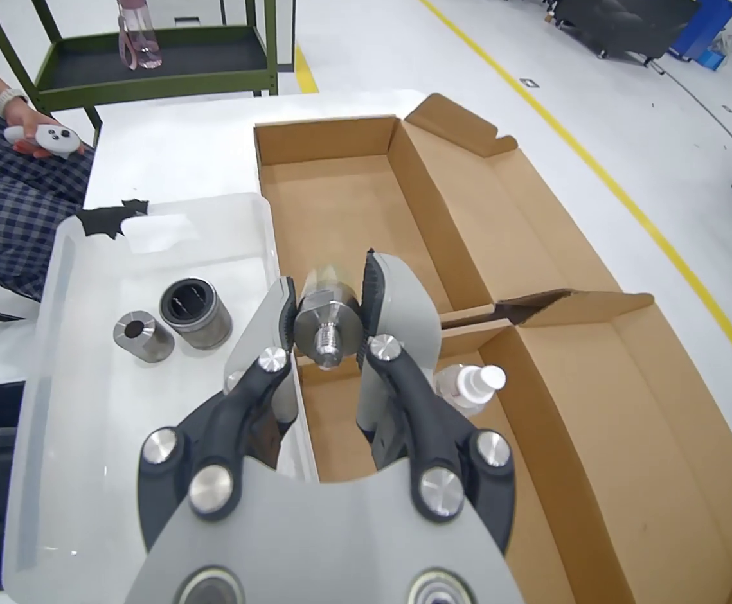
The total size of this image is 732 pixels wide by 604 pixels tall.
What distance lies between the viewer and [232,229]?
0.326 m

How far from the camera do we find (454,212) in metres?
0.367

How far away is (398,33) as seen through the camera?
6.981 ft

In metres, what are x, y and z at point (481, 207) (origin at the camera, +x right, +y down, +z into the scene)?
(0.152, -0.126, 0.412)

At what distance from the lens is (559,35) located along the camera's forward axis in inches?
109.80

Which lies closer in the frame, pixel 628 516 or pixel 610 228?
pixel 628 516

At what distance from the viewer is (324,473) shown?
28.7 cm

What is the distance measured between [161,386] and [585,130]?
8.429 ft

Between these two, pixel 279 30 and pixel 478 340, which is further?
pixel 279 30

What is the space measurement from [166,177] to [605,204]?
6.350ft

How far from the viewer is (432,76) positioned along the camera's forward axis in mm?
1886

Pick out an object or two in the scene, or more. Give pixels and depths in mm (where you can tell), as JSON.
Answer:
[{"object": "threaded steel fitting", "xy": [328, 326]}, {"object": "clear bin", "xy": [40, 363]}, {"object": "white bottle", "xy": [471, 387], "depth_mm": 217}, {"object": "steel plug", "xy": [141, 337], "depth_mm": 268}, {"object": "dark-bored sleeve", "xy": [196, 313]}]

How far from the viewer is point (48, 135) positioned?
1.511 ft

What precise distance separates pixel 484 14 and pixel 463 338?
148.06 inches

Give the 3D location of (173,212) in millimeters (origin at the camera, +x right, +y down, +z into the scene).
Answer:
(-192, -89, 282)

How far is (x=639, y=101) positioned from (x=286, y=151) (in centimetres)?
338.1

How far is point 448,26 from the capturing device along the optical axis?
2.343 metres

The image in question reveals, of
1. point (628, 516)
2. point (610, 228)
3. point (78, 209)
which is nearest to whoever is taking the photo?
point (628, 516)
